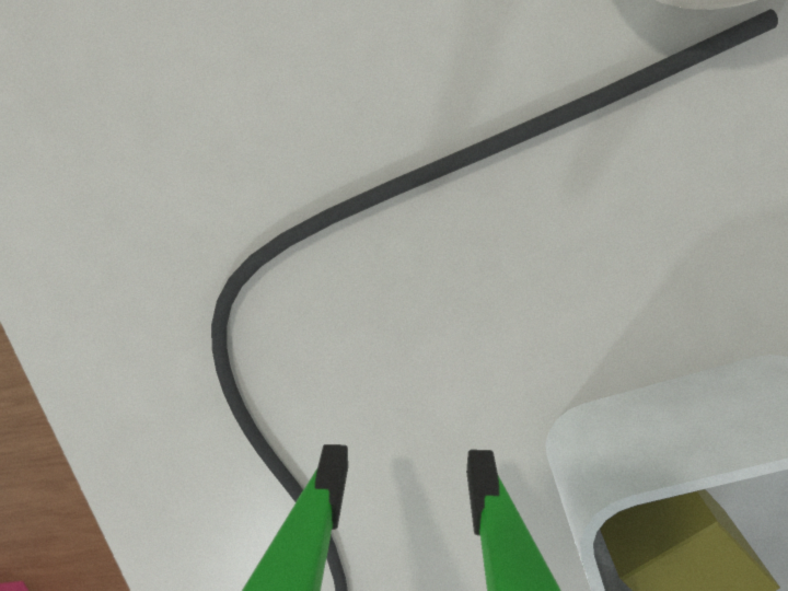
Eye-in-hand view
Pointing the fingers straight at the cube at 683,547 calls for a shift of 10.0cm right and 4.4cm down.
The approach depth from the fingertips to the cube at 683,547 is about 0.8cm.
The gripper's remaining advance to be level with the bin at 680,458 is 1.0cm.
